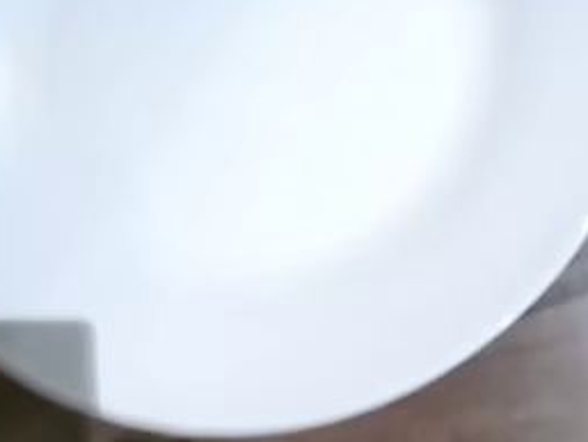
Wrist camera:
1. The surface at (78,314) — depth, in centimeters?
18.3cm
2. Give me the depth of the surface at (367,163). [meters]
0.196m
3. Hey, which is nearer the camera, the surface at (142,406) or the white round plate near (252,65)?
the surface at (142,406)
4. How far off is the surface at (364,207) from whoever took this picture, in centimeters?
19.0cm
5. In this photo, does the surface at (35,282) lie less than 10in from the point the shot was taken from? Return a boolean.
true
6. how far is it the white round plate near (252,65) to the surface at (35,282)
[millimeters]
78mm
